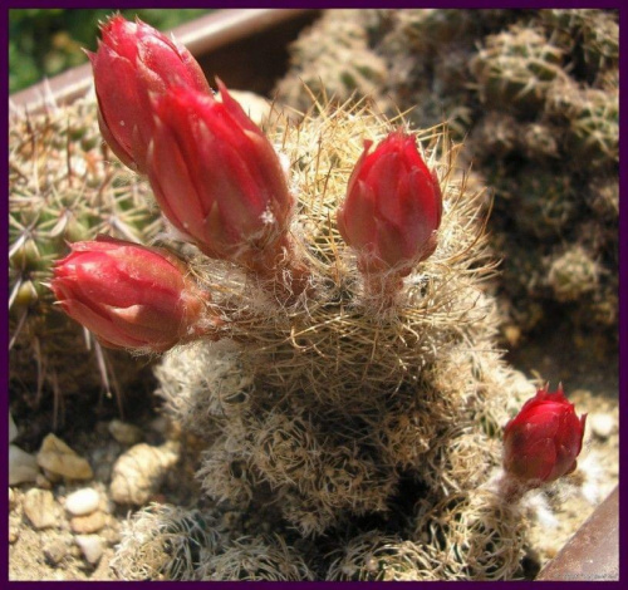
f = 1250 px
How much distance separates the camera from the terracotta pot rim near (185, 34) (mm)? 291
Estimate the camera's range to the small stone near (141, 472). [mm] 238
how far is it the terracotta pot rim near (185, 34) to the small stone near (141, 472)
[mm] 109
